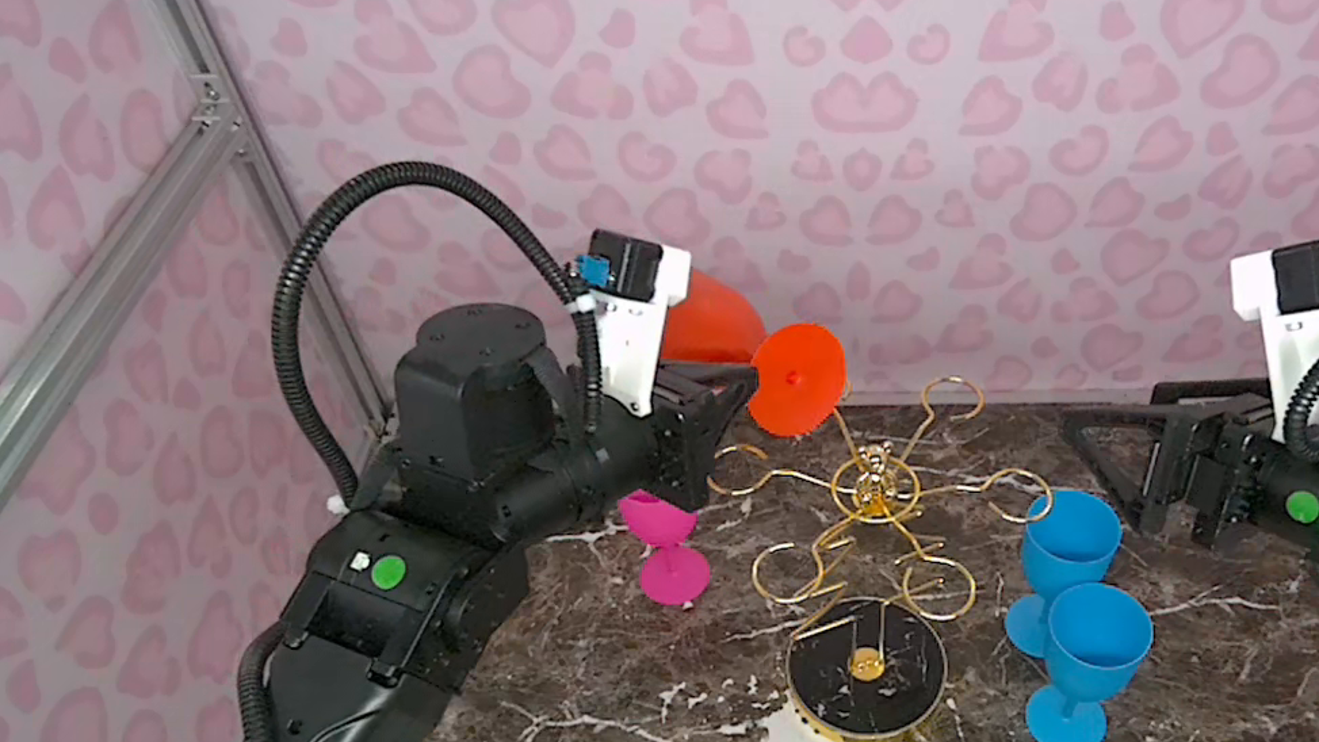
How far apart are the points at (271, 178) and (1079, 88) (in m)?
0.795
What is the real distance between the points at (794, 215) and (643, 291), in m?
0.588
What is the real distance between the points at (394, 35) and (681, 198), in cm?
30.0
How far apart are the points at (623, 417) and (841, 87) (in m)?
0.564
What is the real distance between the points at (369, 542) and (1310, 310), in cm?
43.7
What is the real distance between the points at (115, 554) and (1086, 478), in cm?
94.7
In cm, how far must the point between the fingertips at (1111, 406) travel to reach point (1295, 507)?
12.4
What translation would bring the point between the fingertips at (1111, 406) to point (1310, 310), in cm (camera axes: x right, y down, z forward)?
5.8, -3.5, -10.9
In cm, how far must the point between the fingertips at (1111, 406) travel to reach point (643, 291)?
26.6
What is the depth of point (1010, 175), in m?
1.039
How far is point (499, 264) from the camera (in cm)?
111.8
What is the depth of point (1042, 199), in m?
1.064
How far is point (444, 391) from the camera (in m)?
0.432
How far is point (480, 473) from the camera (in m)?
0.461
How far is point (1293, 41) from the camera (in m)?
0.935
